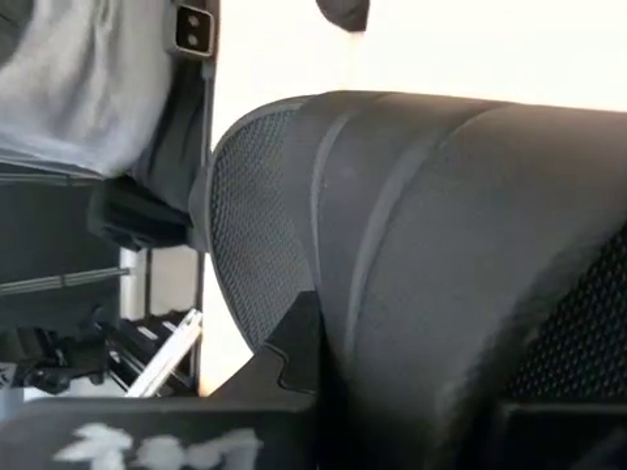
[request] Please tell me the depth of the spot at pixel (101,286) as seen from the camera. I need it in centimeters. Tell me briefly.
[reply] The z-distance from the camera to the spot at pixel (101,286) is 199.3 centimeters.
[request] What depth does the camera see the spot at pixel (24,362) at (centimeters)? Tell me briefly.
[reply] The range from the camera to the spot at pixel (24,362) is 53.9 centimeters.
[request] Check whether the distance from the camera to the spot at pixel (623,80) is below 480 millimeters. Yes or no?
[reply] Yes
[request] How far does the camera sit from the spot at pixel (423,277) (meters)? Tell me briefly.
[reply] The range from the camera to the spot at pixel (423,277) is 0.080 meters.
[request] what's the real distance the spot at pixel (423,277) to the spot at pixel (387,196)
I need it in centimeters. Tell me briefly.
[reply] distance from the spot at pixel (423,277) to the spot at pixel (387,196) is roughly 2.4 centimeters
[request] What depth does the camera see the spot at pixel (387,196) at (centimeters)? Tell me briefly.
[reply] Measured from the camera, the spot at pixel (387,196) is 9.7 centimeters away.
